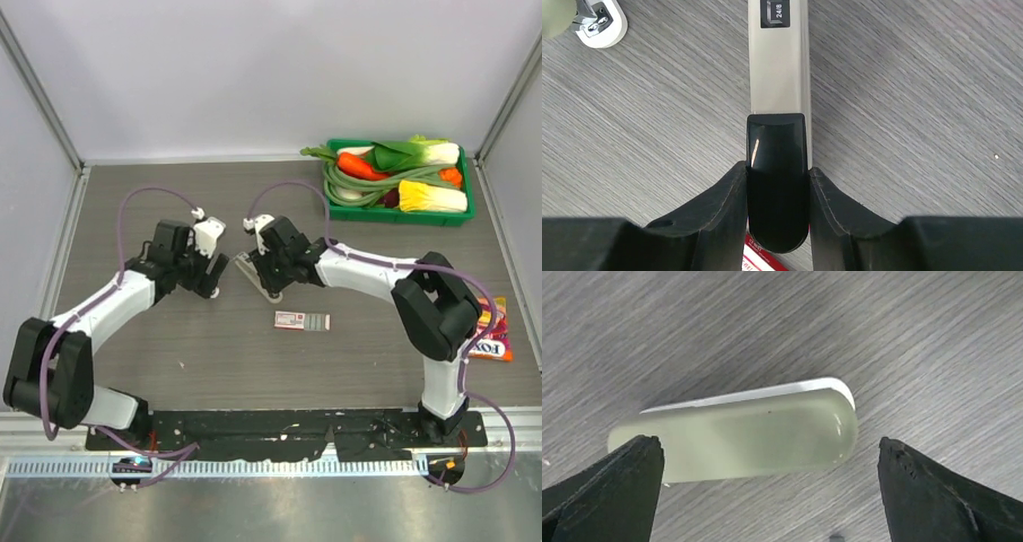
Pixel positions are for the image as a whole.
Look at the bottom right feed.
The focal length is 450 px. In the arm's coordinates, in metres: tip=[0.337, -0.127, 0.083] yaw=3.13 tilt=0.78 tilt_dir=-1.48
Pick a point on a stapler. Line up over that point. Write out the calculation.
Stapler: at (743, 431)
Spot straight below the gripper: (773, 438)
Gap right in the image ~ -0.011 m
Gap up in the image ~ 0.001 m
Image right, in the arm's axes = (cos(yaw), sin(yaw)) = (cos(3.13), sin(3.13)) = (-1.000, 0.012)
Image up, in the arm's axes = (-sin(yaw), cos(yaw)) = (-0.012, -1.000)
Move = gap right * image right + gap up * image up = -0.011 * (-1.000, 0.012) + 0.001 * (-0.012, -1.000) = (0.011, -0.001) m
Target = tip + move = (0.337, -0.127) + (0.011, -0.001) = (0.348, -0.128) m
Length of the move = sqrt(0.011**2 + (-0.001)**2) = 0.011 m
Already lined up (within 0.02 m)? 0.011 < 0.02, so yes
